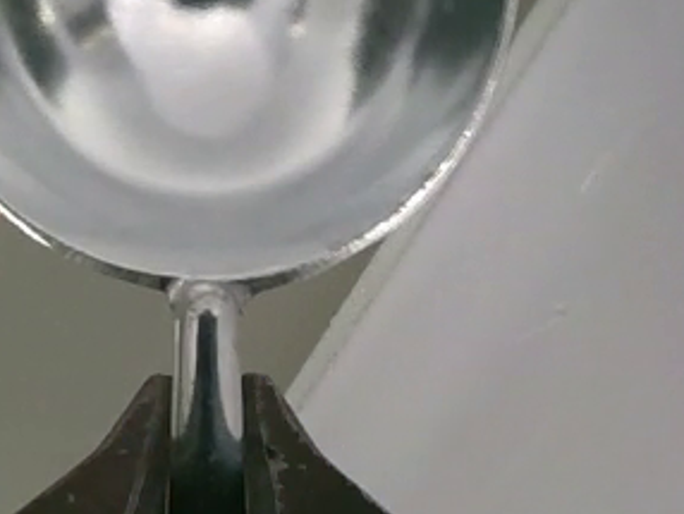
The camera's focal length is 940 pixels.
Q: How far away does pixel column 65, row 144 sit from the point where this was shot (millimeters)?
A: approximately 115 millimeters
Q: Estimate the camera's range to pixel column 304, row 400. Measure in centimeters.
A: approximately 35.5 centimeters
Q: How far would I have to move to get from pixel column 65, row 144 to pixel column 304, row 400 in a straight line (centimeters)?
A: approximately 25.1 centimeters
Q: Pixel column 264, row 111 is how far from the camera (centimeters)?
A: approximately 11.8 centimeters
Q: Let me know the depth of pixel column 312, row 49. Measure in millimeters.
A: approximately 116 millimeters
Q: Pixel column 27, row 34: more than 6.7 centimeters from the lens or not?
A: yes
